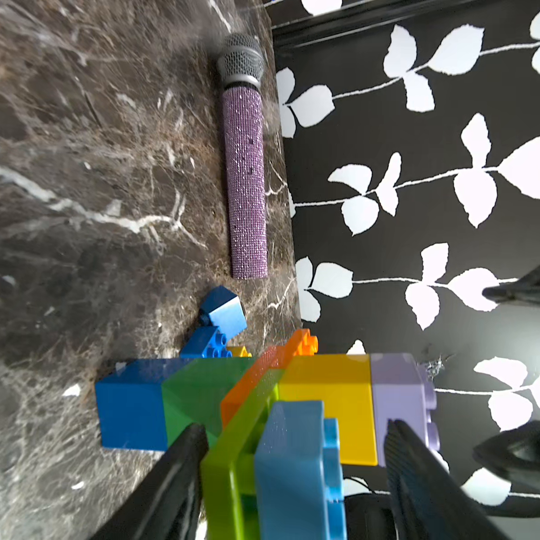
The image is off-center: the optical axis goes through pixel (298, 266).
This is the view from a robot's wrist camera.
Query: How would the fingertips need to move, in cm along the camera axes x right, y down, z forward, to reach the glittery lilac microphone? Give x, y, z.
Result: (-5.0, -23.8, 20.7)
